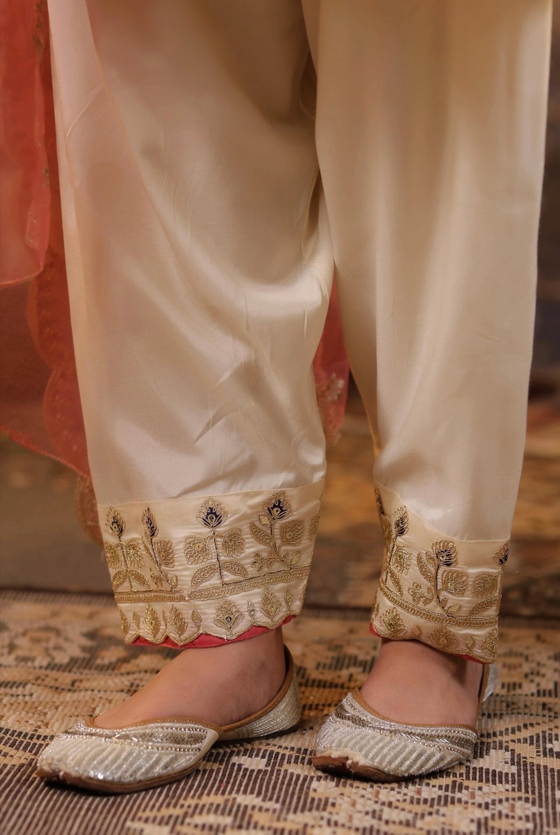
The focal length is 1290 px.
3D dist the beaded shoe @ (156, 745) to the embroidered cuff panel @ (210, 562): 156 millimetres
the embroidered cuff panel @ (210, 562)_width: 175 millimetres
